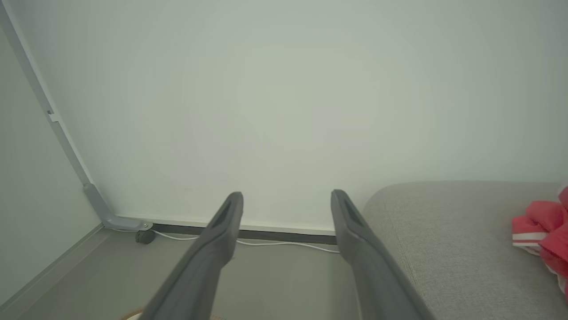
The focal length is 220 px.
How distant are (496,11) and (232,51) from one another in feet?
1.905

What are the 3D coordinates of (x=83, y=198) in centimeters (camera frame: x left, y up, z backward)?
(75.7, -7.5, -81.1)

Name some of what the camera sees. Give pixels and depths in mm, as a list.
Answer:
- seat (443,231): 329 mm

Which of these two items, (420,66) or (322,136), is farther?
(322,136)

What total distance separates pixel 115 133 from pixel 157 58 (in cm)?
31.9

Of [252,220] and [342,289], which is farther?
[252,220]

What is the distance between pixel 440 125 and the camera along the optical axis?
21.53 inches

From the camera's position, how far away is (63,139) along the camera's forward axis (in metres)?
0.731

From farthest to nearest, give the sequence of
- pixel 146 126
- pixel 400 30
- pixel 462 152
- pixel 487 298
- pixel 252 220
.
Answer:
pixel 252 220 → pixel 146 126 → pixel 462 152 → pixel 400 30 → pixel 487 298

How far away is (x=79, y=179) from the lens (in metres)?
0.793

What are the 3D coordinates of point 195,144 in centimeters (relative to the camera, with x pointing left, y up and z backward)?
(28.2, 10.9, -69.9)

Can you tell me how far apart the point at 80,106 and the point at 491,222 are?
109.0 centimetres

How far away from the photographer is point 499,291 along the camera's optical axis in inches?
9.19

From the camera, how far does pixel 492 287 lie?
0.239 m

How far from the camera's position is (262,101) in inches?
23.42

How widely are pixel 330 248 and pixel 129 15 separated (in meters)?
0.917

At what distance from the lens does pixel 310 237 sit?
81.3 centimetres

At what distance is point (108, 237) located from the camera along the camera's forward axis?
92.6cm
